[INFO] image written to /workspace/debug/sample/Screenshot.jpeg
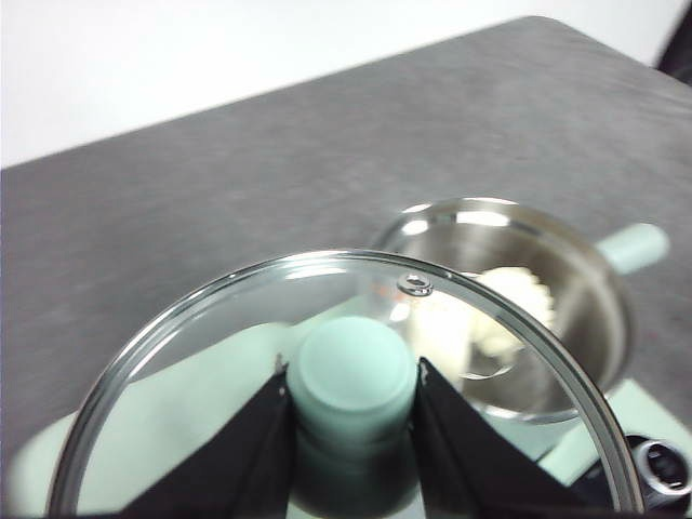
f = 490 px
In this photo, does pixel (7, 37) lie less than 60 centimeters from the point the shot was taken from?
Yes

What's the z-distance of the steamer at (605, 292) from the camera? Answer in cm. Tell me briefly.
Somewhere near 29.9 centimeters.

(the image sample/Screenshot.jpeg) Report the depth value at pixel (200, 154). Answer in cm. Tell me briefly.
About 57.1 centimeters.

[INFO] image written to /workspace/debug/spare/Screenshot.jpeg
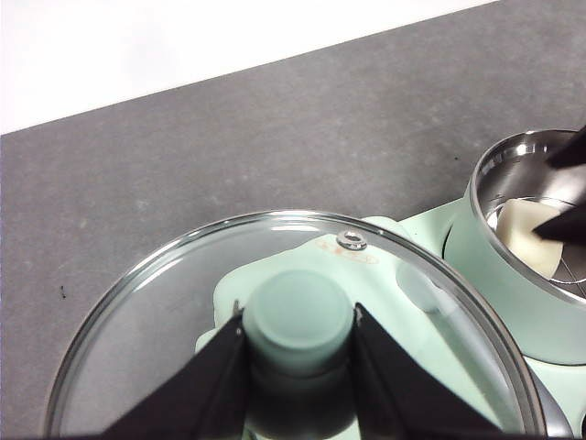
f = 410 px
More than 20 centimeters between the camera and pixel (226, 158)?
Yes

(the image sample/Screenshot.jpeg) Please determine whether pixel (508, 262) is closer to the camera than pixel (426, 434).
No

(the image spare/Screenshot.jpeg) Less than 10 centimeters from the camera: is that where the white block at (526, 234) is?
No

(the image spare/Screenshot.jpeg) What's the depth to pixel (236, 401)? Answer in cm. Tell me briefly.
9.3 centimeters from the camera.

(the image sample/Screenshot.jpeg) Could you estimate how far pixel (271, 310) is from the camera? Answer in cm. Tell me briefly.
17.3 centimeters from the camera.

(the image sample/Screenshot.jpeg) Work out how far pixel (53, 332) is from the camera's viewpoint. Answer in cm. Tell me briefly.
Looks like 40.3 centimeters.

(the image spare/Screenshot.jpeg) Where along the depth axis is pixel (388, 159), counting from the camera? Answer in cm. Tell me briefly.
Depth: 51.1 centimeters.

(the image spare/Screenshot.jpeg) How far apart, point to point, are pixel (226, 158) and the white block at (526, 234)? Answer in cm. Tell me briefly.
Best guess: 34.6 centimeters.

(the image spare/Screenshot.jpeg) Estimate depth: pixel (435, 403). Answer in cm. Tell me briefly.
7.3 centimeters from the camera.

